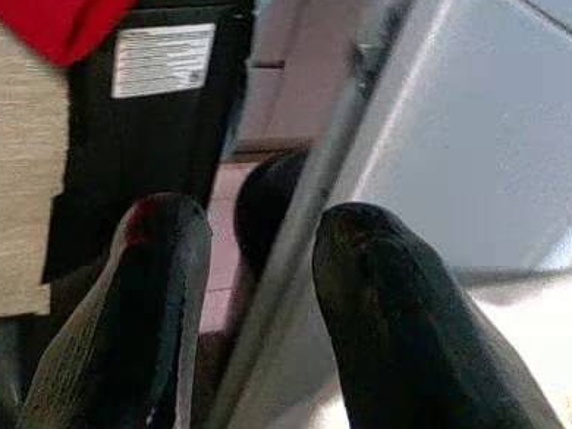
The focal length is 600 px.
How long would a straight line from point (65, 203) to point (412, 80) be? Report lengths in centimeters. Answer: 24.4 centimeters
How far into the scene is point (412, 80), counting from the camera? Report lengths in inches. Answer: 14.3 inches
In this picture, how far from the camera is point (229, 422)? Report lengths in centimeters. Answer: 66.5 centimeters
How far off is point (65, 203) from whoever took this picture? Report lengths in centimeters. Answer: 39.6 centimeters
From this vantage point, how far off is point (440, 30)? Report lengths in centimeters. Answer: 33.9 centimeters
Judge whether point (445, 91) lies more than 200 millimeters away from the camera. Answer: Yes
